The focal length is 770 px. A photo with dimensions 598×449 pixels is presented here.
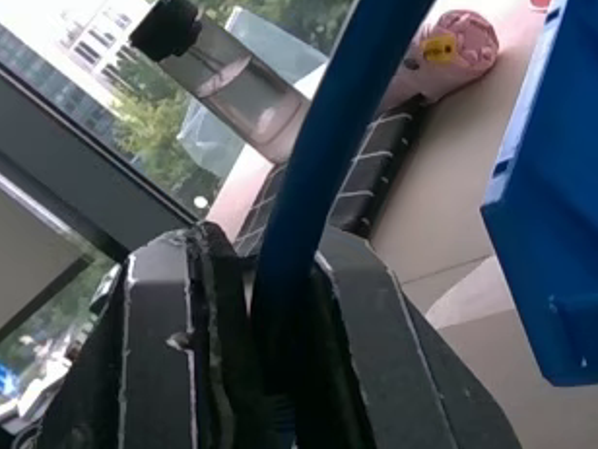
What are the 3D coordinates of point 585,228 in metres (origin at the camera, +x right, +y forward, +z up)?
(0.104, 0.306, -0.001)

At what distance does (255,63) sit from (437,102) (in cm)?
18.5

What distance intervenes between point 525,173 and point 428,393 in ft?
0.81

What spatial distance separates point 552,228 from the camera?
0.30m

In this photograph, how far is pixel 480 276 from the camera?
1.302ft

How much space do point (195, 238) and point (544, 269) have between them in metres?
0.23

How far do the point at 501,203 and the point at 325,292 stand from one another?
0.23m

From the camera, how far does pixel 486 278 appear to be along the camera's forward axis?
39.2cm

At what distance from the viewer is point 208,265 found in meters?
0.08

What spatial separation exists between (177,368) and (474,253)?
0.37m

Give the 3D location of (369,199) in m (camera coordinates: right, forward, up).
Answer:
(0.047, 0.545, 0.018)

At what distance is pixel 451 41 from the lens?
1.777ft

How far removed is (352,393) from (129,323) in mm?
20

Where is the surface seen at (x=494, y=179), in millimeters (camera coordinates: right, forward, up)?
(72, 305, 17)

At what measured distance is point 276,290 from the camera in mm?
79

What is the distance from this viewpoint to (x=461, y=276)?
0.42 m

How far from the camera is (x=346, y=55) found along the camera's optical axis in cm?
6.6

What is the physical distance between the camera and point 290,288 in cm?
7.9
